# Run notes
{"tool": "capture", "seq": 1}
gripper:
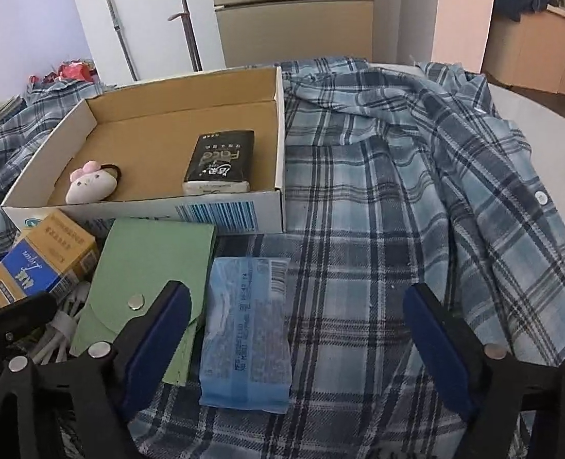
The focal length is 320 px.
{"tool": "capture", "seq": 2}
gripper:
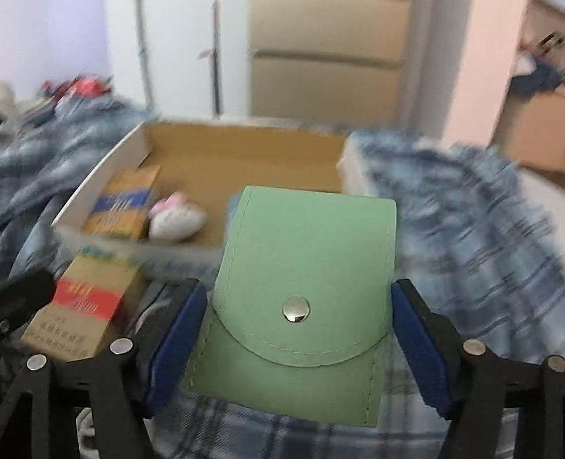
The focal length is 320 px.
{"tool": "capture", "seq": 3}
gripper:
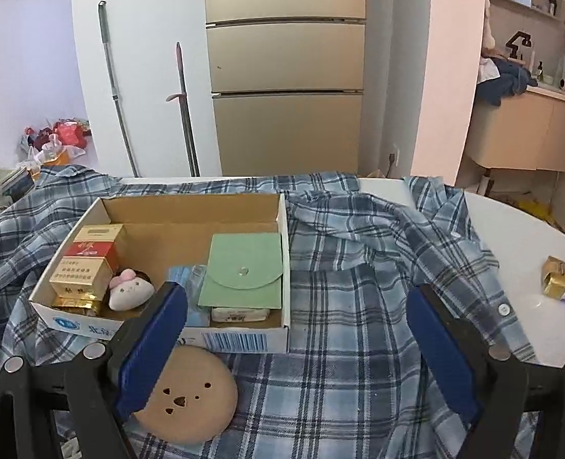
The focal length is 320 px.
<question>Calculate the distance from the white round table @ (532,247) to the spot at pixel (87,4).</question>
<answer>Estimated: 200.3 cm.</answer>
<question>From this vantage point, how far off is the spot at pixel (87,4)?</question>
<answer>Around 112.6 cm.</answer>
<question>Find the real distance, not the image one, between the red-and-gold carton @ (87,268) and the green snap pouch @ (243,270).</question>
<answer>About 14.7 cm, straight-line.</answer>
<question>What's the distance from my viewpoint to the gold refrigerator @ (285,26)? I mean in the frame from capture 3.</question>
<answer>Estimated at 84.8 cm.</answer>
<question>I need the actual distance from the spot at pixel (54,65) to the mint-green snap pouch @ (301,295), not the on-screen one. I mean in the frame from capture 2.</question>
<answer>My estimate is 334.8 cm.</answer>
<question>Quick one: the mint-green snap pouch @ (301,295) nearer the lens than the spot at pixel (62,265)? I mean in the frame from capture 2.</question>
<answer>Yes</answer>
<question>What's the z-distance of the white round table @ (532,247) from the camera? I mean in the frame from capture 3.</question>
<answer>32.6 cm from the camera.</answer>
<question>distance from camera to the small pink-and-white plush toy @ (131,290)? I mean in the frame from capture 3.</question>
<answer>The depth is 26.5 cm.</answer>
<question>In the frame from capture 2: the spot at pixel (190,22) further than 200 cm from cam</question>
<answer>No</answer>
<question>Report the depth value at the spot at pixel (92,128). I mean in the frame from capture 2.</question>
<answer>That's 35.9 cm.</answer>
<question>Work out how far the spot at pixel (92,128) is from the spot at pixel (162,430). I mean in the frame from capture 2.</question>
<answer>I'd say 38.1 cm.</answer>
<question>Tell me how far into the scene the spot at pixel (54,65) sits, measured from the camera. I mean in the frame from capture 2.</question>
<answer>Its depth is about 212.2 cm.</answer>
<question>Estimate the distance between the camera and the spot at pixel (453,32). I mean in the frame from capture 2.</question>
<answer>Estimated at 93.5 cm.</answer>
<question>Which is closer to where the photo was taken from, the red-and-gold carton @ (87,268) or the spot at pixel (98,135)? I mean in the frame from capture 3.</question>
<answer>The red-and-gold carton @ (87,268) is closest.</answer>
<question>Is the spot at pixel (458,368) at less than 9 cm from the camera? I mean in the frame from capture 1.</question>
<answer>Yes</answer>
